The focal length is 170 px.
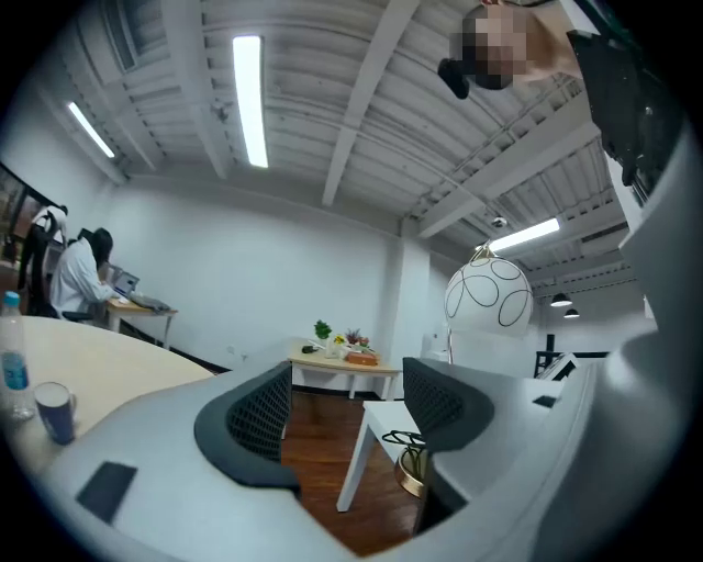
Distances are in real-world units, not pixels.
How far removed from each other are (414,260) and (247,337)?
9.112ft

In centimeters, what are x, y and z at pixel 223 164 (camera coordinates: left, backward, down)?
(184.4, -181.3, -169.1)

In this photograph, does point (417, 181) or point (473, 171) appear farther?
point (417, 181)

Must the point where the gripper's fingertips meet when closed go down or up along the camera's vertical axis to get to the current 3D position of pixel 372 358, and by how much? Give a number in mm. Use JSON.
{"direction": "down", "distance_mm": 688}

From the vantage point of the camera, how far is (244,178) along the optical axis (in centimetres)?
214.1

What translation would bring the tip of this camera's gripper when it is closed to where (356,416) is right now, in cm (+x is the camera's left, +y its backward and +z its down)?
(-9.1, -153.9, 161.6)

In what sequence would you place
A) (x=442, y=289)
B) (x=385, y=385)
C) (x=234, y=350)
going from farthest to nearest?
(x=442, y=289) > (x=385, y=385) > (x=234, y=350)

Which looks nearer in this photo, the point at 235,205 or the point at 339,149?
the point at 339,149

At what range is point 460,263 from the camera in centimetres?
328.7

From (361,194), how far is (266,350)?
2.754 metres

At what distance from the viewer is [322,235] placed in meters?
2.483

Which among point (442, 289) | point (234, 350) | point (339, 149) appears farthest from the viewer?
point (442, 289)

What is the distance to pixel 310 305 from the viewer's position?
2.285 meters

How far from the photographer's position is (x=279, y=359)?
6.687 feet

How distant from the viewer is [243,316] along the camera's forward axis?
1993 millimetres

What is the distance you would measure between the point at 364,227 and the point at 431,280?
5.371 feet

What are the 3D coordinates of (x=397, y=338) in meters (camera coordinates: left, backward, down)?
(-0.716, -2.298, 0.892)

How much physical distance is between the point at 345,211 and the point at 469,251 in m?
3.114

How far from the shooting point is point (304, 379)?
6.791ft

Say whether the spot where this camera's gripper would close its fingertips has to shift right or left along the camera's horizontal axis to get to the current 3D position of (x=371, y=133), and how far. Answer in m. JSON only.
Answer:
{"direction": "right", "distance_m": 0.252}

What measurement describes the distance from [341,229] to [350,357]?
1904mm

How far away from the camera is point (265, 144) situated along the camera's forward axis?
3.856ft

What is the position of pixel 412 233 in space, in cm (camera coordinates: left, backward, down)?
(-112.8, -275.2, -78.9)

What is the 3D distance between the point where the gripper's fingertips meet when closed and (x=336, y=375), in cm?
250.0

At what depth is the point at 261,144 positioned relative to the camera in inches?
45.78

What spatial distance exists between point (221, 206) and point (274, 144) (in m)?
1.234

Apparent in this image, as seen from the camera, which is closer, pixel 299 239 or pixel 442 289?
pixel 299 239
